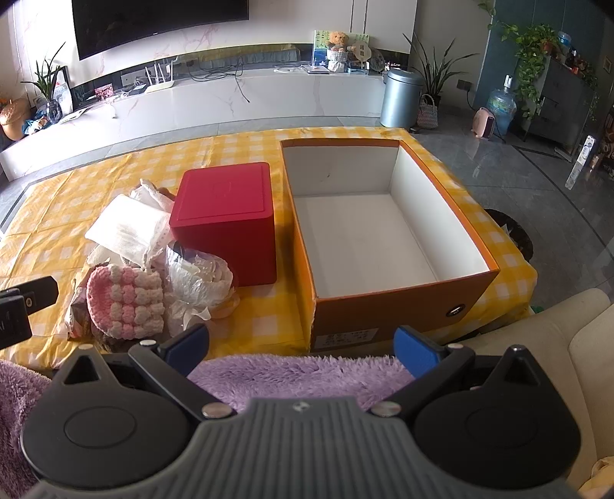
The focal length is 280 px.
camera-nearest of the point at (461, 306) and the point at (349, 400):
The point at (349, 400).
measured distance the point at (349, 400) to the point at (126, 289):
29.1 centimetres.
depth order the point at (543, 256) vs the point at (126, 289) - farther:
The point at (543, 256).
the point at (467, 156) observed depth:
155.7 centimetres.
distance between the point at (461, 306) and the point at (404, 296):
11.2 centimetres.
